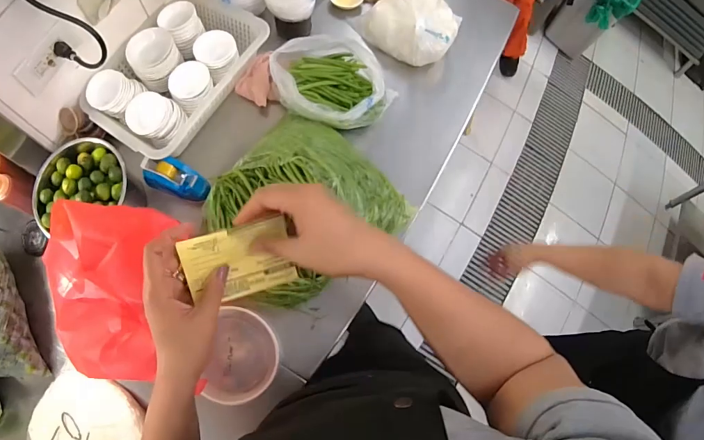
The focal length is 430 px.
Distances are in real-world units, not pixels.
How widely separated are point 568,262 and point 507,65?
1526 mm

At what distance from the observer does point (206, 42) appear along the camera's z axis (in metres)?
0.669

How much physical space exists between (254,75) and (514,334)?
604mm

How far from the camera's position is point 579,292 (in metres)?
1.580

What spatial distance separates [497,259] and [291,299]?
44.7cm

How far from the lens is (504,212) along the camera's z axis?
1729 millimetres

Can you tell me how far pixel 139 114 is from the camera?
627 mm

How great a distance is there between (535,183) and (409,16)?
4.213ft

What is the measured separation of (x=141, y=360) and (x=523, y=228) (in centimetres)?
158.8

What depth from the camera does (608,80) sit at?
1.989 m

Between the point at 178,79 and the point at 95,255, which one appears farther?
the point at 178,79

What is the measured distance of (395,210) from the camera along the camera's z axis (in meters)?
0.659

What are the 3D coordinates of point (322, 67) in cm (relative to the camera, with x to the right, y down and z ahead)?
(-4.4, -25.4, 68.1)

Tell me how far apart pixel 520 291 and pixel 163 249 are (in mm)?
1535

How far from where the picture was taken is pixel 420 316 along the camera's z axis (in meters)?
0.399

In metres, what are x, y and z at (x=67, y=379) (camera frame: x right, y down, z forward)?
(-0.463, 0.279, 0.566)

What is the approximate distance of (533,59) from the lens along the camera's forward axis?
1.947 meters

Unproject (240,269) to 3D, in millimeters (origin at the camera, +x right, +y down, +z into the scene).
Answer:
(-112, 50, 421)

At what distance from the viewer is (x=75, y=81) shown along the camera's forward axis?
0.601 meters

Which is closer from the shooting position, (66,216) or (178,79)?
(66,216)
